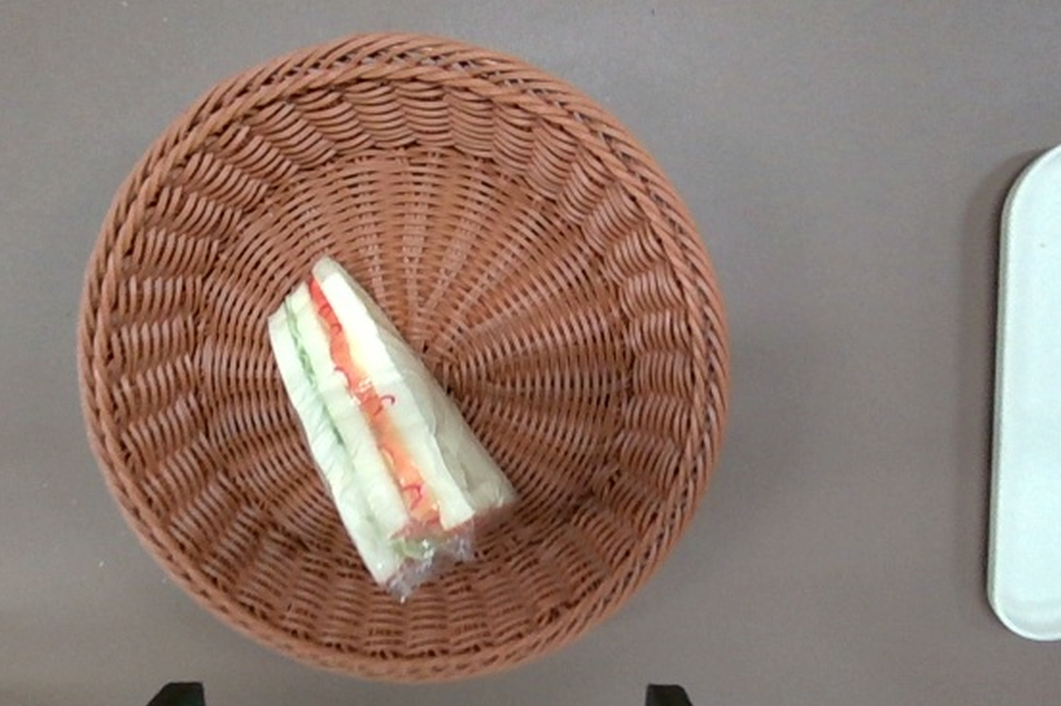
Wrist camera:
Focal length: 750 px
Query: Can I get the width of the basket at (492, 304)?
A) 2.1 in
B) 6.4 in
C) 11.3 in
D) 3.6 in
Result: C) 11.3 in
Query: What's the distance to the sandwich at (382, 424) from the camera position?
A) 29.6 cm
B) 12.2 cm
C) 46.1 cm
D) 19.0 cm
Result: A) 29.6 cm
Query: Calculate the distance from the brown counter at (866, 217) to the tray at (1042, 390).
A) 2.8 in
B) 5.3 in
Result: B) 5.3 in
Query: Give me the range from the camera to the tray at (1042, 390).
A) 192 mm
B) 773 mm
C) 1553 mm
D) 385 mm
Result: D) 385 mm
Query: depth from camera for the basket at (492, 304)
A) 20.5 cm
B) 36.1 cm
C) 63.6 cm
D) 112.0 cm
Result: B) 36.1 cm
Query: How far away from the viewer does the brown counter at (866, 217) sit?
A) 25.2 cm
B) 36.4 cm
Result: B) 36.4 cm
